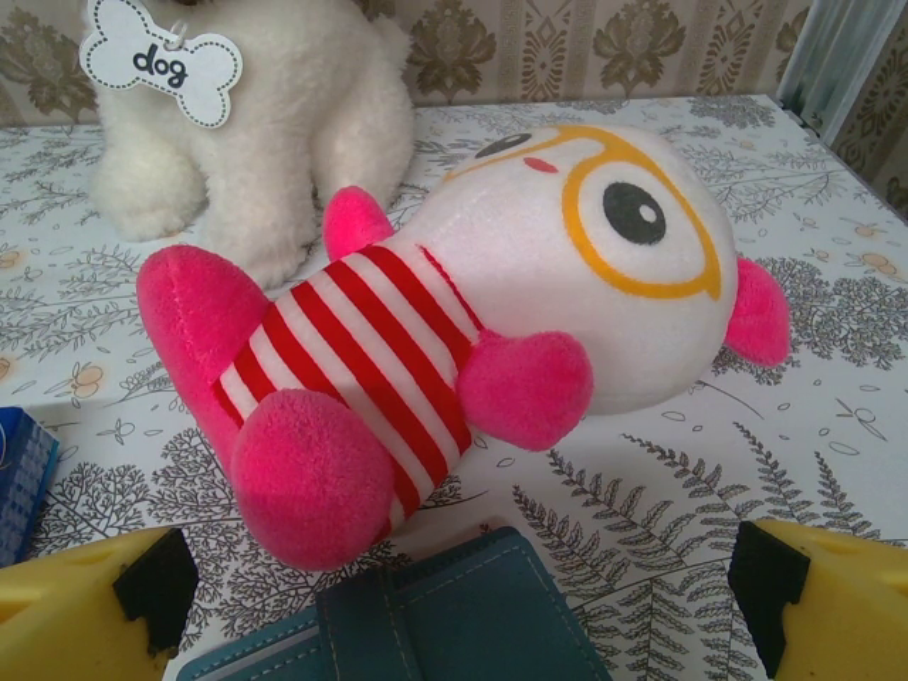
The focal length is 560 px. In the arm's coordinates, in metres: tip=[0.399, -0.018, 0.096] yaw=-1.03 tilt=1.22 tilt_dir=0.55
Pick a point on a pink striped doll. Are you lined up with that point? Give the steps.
Pink striped doll: at (470, 325)
Going straight down, the gripper lands at: (467, 657)
Offset right in the image ≈ 0.002 m
Offset up in the image ≈ 0.072 m
Image right, in the arm's axes = (cos(yaw), sin(yaw)) = (cos(-1.03), sin(-1.03)) = (0.515, -0.857)
Image up, in the arm's axes = (-sin(yaw), cos(yaw)) = (0.857, 0.515)
Move = offset right × image right + offset up × image up = 0.002 × (0.515, -0.857) + 0.072 × (0.857, 0.515) = (0.063, 0.035) m
Target = tip + move = (0.399, -0.018) + (0.063, 0.035) = (0.462, 0.017) m
Distance to move = √(0.063² + 0.035²) = 0.072 m
Lined up (within 0.02 m)? 0.072 ≥ 0.02, so no
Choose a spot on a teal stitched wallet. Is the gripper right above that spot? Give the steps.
Teal stitched wallet: at (440, 623)
Going straight down, the gripper lands at: (467, 657)
Offset right in the image ≈ -0.007 m
Offset up in the image ≈ 0.008 m
Image right, in the arm's axes = (cos(yaw), sin(yaw)) = (cos(-1.03), sin(-1.03)) = (0.515, -0.857)
Image up, in the arm's axes = (-sin(yaw), cos(yaw)) = (0.857, 0.515)
Move = offset right × image right + offset up × image up = -0.007 × (0.515, -0.857) + 0.008 × (0.857, 0.515) = (0.003, 0.010) m
Target = tip + move = (0.399, -0.018) + (0.003, 0.010) = (0.402, -0.008) m
Distance to move = √(0.003² + 0.010²) = 0.010 m
Lined up (within 0.02 m)? 0.010 < 0.02, so yes
